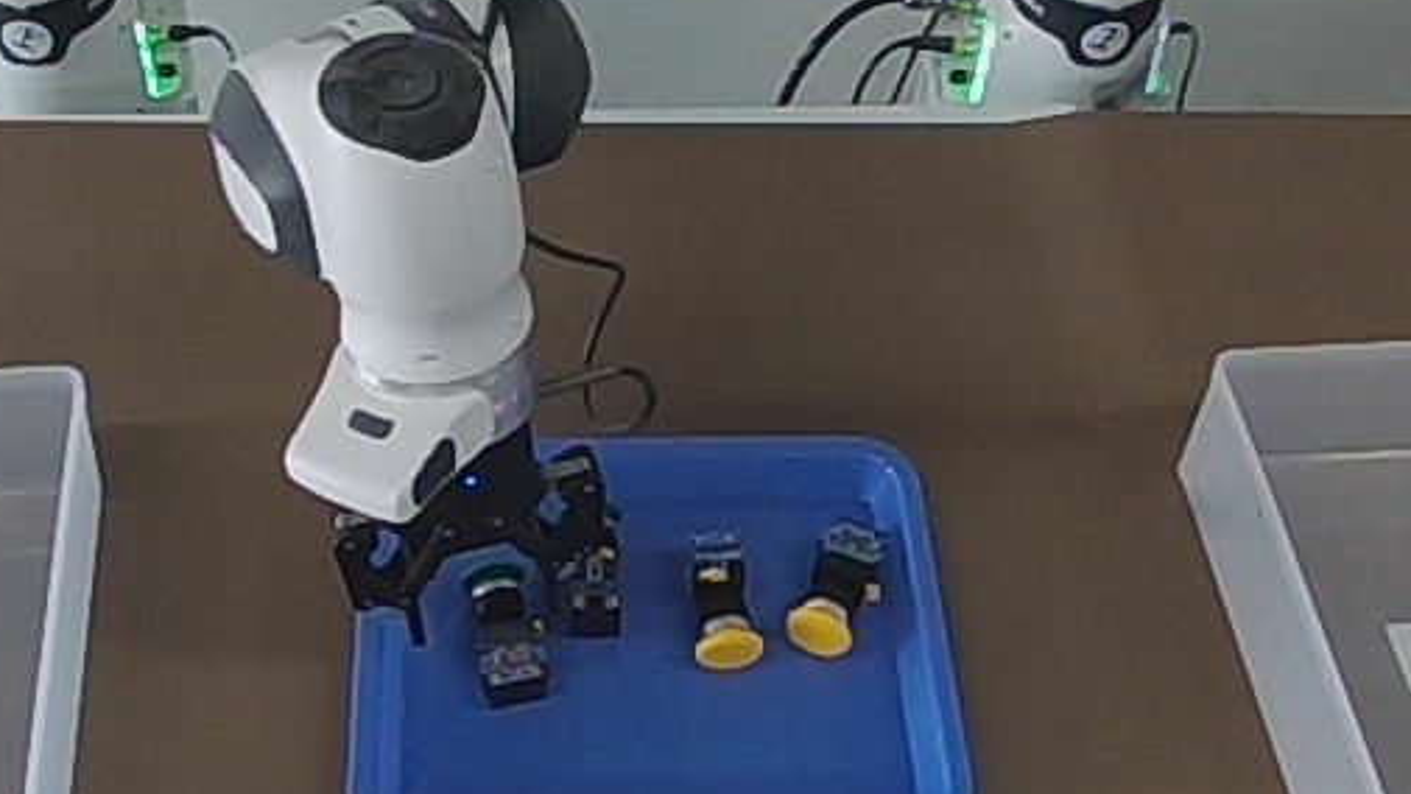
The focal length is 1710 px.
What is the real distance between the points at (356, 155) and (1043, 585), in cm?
53.6
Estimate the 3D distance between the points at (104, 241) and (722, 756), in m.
0.556
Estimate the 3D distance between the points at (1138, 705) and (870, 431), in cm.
23.5
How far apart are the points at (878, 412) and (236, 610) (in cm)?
42.1
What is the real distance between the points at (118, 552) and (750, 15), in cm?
122.5
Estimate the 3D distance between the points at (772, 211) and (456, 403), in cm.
50.3
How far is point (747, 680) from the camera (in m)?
0.976
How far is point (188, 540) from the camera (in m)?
1.025
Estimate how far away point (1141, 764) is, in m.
0.956
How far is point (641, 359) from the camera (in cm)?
112.1
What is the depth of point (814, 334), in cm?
113.6
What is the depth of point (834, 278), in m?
1.166
